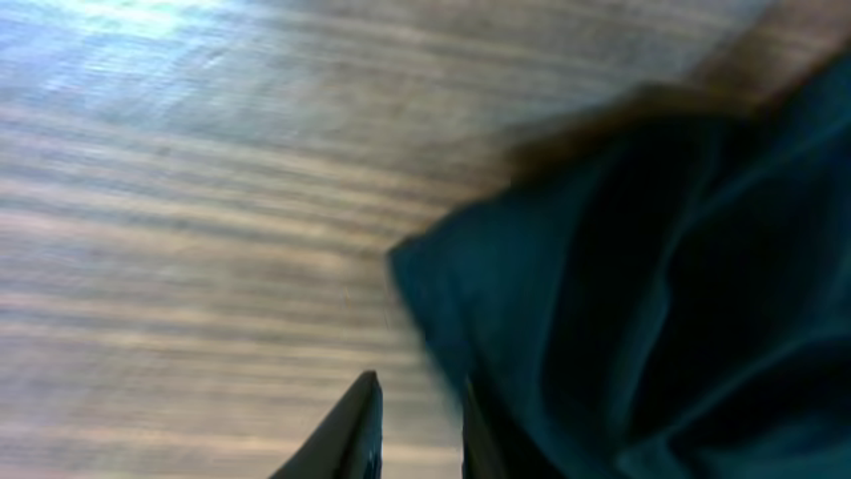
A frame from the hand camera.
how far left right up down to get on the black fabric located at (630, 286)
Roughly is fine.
0.05 m to the right, 0.01 m up
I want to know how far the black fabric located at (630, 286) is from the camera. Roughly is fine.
0.11 m
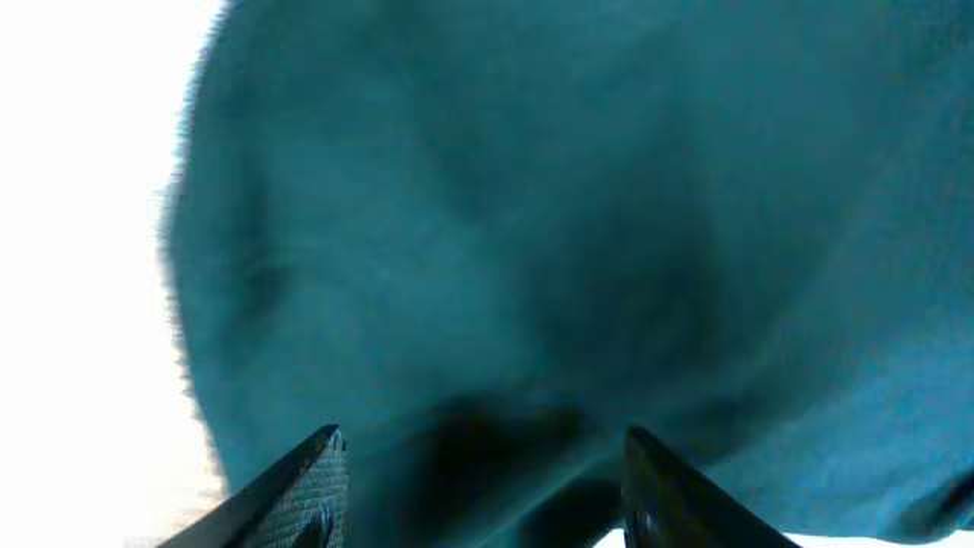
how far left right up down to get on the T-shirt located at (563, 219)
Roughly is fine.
0.02 m to the right, 0.02 m up
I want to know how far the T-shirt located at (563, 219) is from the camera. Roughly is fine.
0.15 m
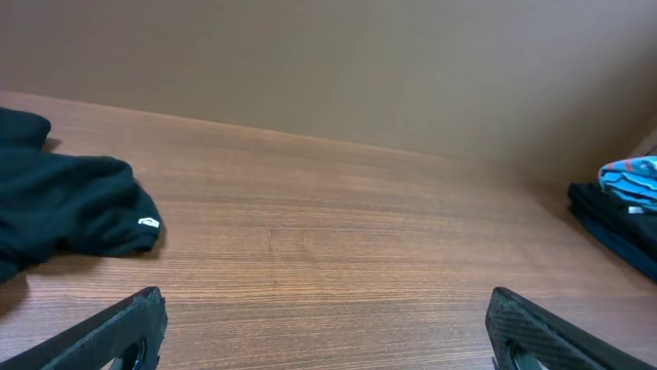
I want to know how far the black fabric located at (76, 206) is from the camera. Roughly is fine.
0.28 m
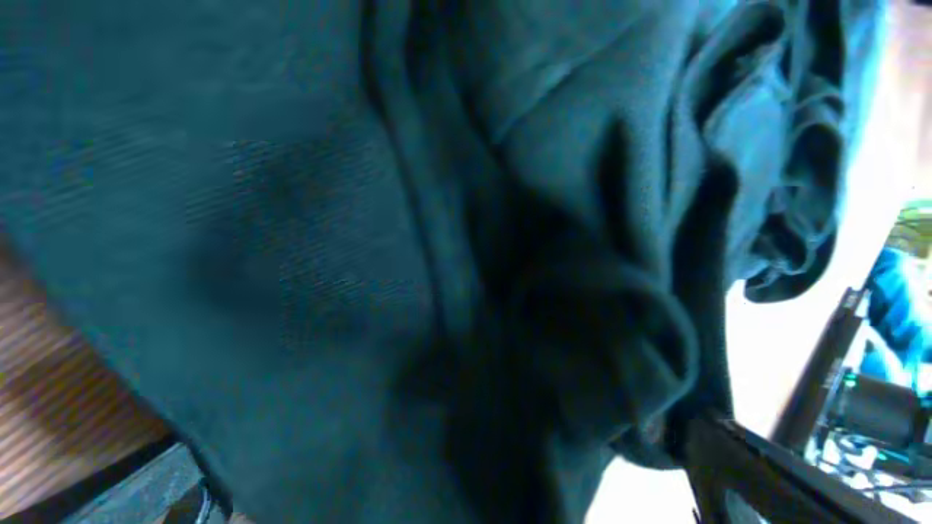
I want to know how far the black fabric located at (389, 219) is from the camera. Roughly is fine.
0.11 m
